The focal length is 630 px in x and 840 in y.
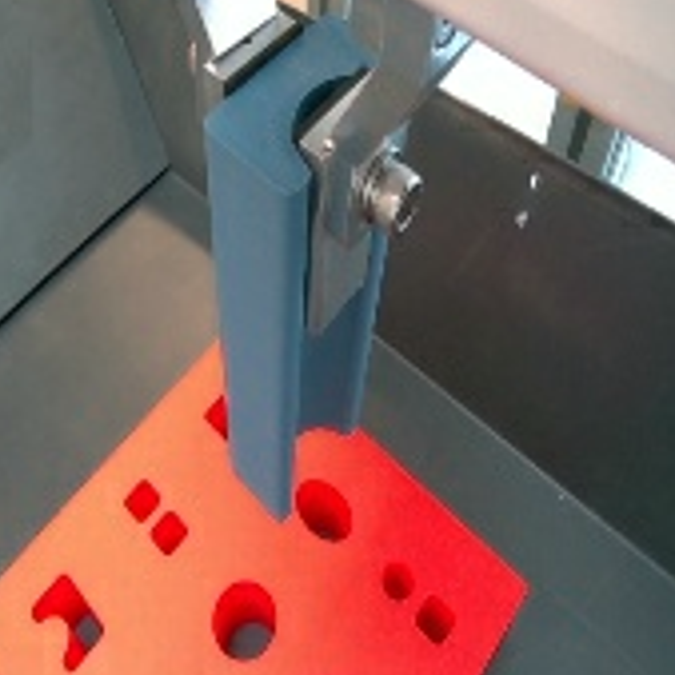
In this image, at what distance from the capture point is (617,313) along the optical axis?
37.7cm

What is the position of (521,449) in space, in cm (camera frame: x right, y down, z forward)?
(12.8, 6.0, 45.5)

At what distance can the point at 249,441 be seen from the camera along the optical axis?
174mm

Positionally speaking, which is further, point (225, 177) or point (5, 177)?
point (5, 177)

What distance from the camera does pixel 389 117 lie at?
0.112 meters

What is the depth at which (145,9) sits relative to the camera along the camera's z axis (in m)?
0.538

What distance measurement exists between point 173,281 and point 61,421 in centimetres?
13.1

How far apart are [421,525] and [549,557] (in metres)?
0.103

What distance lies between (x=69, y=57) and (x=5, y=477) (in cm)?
29.1

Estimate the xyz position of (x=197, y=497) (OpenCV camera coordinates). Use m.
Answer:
(-0.086, 0.074, 0.372)

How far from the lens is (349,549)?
361 mm

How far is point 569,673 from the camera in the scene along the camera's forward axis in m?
0.382

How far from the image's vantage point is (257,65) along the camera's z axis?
0.423ft

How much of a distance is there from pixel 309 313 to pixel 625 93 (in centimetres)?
8.1

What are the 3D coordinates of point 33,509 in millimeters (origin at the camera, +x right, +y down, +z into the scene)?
(-216, 92, 416)

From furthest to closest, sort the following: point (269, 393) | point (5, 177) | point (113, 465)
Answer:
point (5, 177) > point (113, 465) > point (269, 393)

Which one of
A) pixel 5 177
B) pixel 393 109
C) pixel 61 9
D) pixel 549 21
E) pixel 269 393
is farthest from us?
pixel 61 9

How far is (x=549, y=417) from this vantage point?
0.433 metres

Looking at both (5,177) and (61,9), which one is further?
(61,9)

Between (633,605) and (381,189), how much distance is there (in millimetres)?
367

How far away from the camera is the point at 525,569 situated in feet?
1.356

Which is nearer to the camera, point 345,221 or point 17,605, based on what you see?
point 345,221

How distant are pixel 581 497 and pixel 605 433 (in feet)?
0.149
